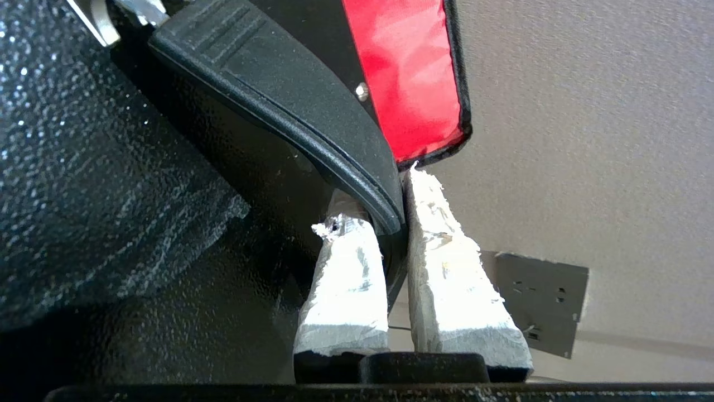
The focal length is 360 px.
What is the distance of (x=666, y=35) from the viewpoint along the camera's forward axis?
0.784 feet

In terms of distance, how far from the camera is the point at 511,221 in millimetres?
385

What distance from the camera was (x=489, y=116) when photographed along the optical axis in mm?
322

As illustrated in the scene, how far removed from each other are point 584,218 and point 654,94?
12.9 centimetres

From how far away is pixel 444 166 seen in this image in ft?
1.23

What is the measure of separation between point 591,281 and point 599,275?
1.3cm

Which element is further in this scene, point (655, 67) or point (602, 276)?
point (602, 276)

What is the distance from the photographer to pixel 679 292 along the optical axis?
0.36 m

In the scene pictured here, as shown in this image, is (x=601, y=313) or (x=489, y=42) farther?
(x=601, y=313)

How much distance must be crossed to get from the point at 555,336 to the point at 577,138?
0.971ft

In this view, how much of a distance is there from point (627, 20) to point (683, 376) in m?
0.43

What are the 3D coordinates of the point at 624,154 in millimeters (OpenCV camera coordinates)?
(221, -40, 297)

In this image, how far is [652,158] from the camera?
11.45 inches

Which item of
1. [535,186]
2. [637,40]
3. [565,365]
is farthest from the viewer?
[565,365]

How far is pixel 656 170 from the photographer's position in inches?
11.60

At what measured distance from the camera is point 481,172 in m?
0.36

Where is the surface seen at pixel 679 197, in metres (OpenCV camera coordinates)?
(0.271, -0.005, 0.302)

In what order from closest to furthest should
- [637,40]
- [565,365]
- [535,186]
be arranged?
[637,40]
[535,186]
[565,365]

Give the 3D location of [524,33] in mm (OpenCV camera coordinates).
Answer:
(125, -129, 270)

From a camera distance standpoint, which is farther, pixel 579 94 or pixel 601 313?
pixel 601 313

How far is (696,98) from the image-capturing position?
25.4 centimetres

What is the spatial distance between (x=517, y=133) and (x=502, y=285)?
209mm

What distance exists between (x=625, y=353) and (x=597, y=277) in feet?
0.47
